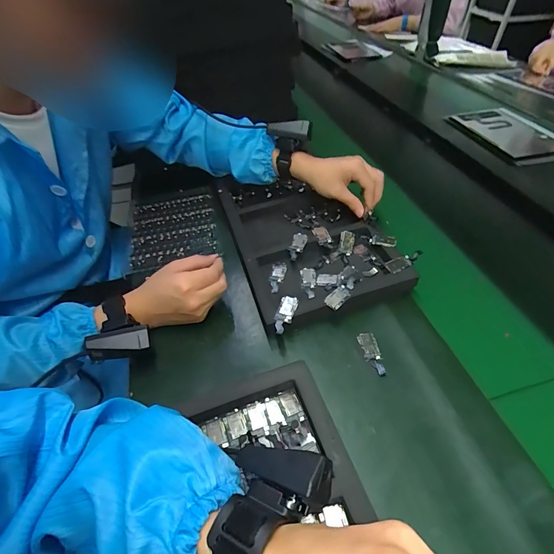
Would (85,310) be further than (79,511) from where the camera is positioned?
Yes

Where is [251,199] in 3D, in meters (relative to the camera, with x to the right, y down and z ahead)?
(-0.049, -0.152, 0.660)

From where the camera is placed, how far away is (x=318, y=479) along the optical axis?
240mm

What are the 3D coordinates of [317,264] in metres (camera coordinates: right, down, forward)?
(0.063, -0.020, 0.519)

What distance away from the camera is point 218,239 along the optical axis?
1.927 ft

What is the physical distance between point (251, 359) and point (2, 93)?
0.390 m

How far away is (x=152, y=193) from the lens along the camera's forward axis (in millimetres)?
685

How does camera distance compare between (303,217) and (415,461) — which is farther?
(303,217)

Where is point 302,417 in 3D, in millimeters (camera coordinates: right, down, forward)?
(28, 151, 360)

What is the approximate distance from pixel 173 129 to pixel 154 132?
0.032m

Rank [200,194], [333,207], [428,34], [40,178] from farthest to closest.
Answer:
[428,34] → [200,194] → [333,207] → [40,178]

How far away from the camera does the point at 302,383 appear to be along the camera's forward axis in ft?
1.255

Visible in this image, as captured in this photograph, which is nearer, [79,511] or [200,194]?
[79,511]

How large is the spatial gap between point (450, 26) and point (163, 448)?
83.69 inches

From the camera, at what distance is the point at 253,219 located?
59.7cm

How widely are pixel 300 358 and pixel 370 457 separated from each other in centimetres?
12.5

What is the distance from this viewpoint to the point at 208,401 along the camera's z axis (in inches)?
15.01

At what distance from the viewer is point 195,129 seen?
0.588 m

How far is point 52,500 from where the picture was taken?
0.239 m

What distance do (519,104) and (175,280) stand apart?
4.923ft

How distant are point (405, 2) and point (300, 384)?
93.62 inches

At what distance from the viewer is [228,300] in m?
0.495

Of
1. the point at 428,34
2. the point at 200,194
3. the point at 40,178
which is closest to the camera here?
the point at 40,178
